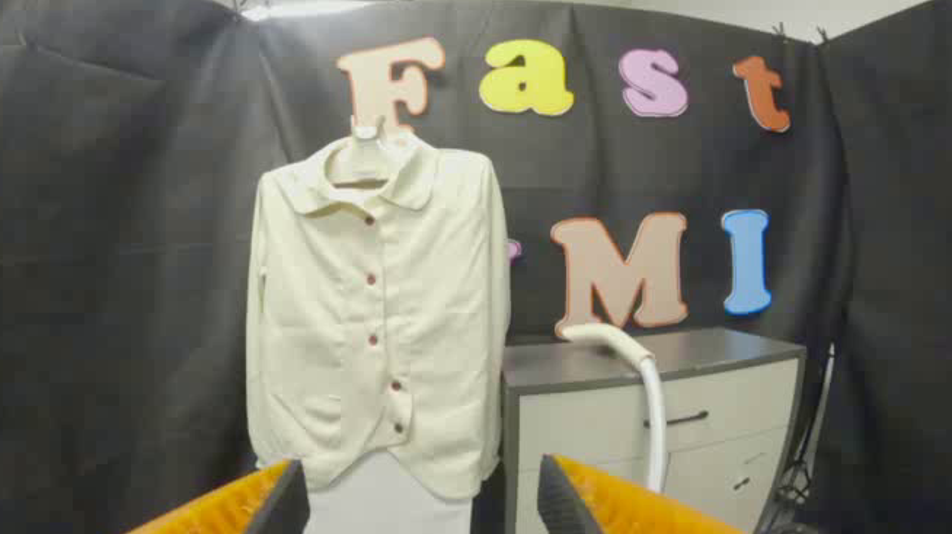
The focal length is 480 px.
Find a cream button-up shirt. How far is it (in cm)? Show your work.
Pixel: (380, 300)
Edges: (250, 304), (507, 321)
Apparent size = sqrt((507 - 250)^2 + (321 - 304)^2) = 258 px
Real size ≈ 41.6 cm
Distance from the camera = focal length * real size / apparent size = 480 * 41.6 / 258 = 77.4 cm
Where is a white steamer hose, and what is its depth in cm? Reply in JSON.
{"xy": [593, 332], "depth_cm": 81.7}
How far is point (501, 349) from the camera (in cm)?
72.0
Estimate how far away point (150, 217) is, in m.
0.759
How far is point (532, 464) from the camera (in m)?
0.644
